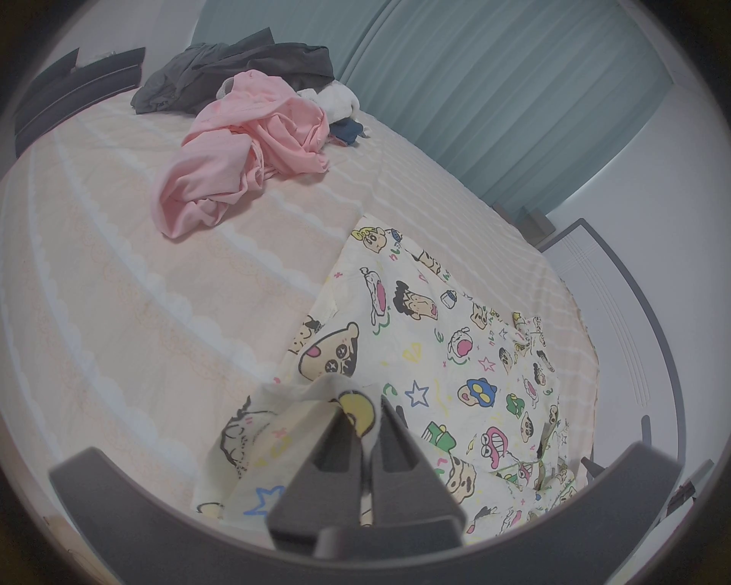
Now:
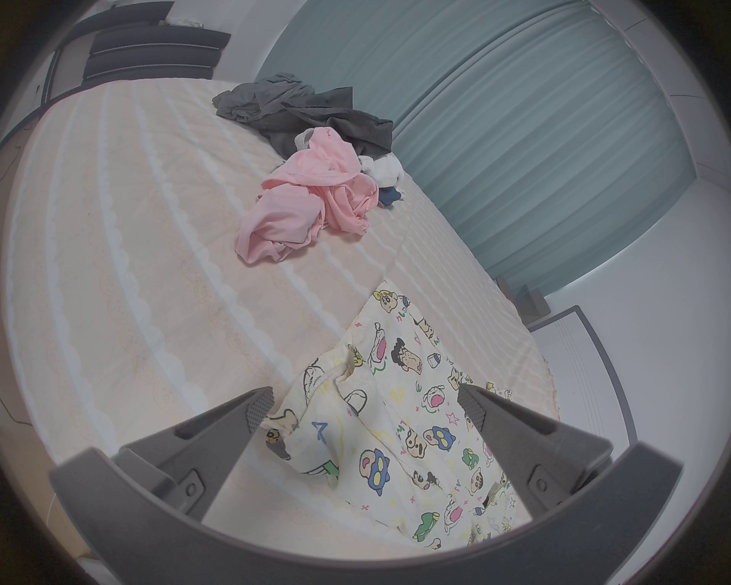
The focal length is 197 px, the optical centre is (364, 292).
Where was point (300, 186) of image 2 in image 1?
[219, 129]
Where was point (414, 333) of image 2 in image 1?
[416, 271]
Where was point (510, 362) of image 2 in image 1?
[529, 286]
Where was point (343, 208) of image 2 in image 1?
[284, 142]
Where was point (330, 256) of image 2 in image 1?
[284, 203]
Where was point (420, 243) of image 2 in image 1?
[400, 175]
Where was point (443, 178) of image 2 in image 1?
[410, 112]
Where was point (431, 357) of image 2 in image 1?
[444, 295]
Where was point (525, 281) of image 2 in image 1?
[522, 202]
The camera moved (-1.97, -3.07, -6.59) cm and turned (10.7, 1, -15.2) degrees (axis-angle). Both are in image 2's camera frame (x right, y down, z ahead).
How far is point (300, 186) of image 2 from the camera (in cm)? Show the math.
Match in image 1: (219, 129)
Lens distortion: too large to triangulate
Depth ≈ 22.3 cm
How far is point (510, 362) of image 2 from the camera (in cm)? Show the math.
Match in image 1: (529, 286)
Lens distortion: too large to triangulate
Depth ≈ 60.5 cm
